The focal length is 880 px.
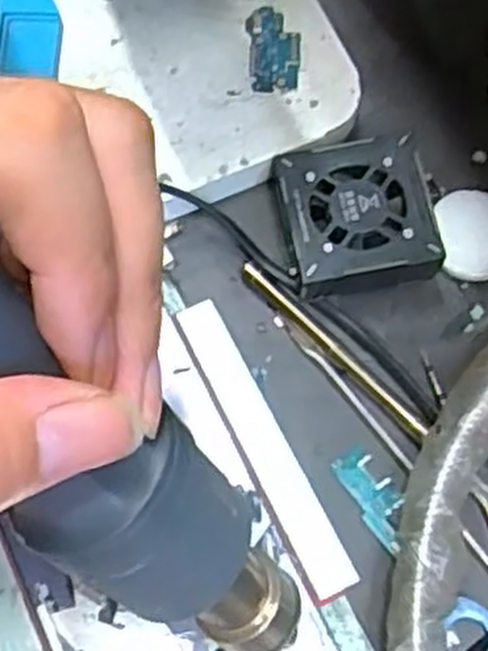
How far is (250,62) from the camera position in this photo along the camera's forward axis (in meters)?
0.36

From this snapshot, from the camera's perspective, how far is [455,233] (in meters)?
0.37

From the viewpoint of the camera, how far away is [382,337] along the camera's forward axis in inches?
14.26

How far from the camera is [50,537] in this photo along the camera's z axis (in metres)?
0.17

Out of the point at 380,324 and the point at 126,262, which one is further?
the point at 380,324

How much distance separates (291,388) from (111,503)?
190 mm

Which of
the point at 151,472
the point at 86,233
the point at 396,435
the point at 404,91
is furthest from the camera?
the point at 404,91

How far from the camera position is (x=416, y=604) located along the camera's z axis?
11.97 inches

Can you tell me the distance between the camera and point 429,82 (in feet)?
1.29

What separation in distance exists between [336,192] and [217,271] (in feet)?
0.20

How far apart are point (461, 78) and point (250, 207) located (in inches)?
4.33

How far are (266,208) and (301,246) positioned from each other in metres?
0.04

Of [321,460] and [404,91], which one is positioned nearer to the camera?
[321,460]

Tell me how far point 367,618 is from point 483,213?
167 millimetres

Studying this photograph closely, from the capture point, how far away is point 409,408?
35.3 centimetres

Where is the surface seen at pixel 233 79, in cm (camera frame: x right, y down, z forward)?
(-0.4, -10.3, 36.4)

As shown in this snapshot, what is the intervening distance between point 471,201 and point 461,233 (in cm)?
1.6

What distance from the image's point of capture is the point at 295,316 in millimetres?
362

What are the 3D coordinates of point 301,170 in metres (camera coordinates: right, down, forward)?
(0.023, -0.063, 0.353)

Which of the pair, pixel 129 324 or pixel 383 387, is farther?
pixel 383 387

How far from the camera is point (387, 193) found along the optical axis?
1.155ft

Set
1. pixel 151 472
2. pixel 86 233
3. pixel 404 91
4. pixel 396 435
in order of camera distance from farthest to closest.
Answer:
1. pixel 404 91
2. pixel 396 435
3. pixel 151 472
4. pixel 86 233

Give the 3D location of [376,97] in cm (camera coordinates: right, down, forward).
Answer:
(5.9, -10.1, 38.9)
